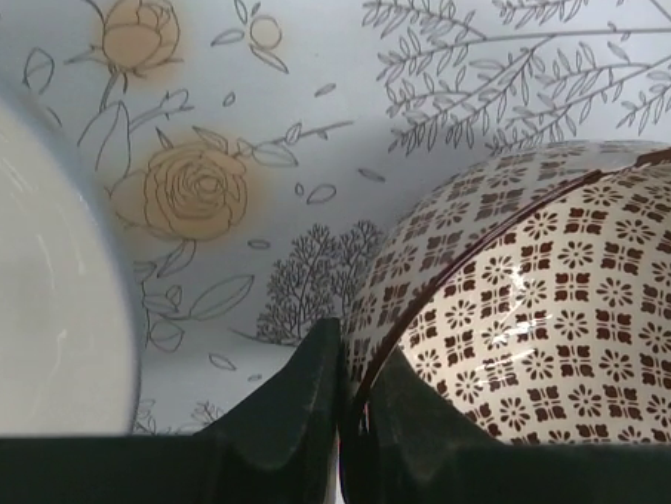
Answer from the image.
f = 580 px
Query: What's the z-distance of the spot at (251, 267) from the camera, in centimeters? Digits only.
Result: 16.3
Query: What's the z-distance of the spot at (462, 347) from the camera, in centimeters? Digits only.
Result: 17.5
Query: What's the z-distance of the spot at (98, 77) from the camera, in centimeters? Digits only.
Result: 13.9
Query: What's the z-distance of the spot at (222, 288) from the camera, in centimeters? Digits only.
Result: 16.3
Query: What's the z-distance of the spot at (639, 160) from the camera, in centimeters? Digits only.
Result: 9.6
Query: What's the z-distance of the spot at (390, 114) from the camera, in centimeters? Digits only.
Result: 16.0
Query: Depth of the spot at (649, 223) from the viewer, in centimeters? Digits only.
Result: 14.9
